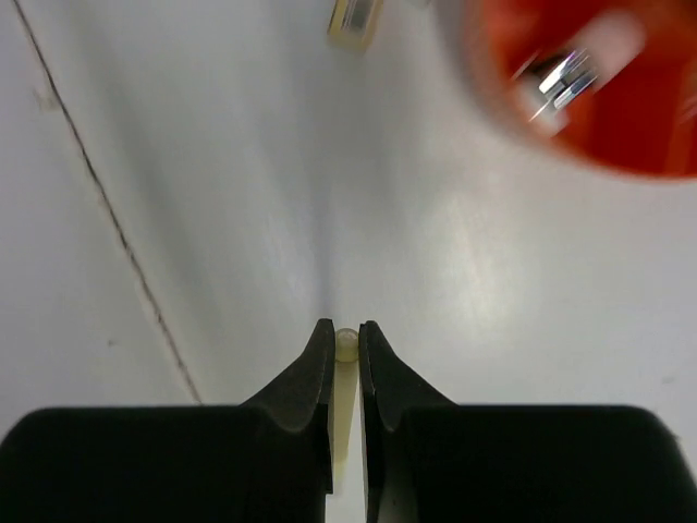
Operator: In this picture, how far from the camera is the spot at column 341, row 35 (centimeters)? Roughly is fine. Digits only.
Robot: 24
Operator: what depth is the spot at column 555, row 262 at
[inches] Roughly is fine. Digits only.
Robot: 11
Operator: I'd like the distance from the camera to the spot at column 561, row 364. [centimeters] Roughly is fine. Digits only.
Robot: 29
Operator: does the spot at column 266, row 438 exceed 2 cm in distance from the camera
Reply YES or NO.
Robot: YES.
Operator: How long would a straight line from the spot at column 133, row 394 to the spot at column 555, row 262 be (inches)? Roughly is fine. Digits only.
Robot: 13
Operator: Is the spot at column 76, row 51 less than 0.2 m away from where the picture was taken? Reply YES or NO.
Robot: NO.
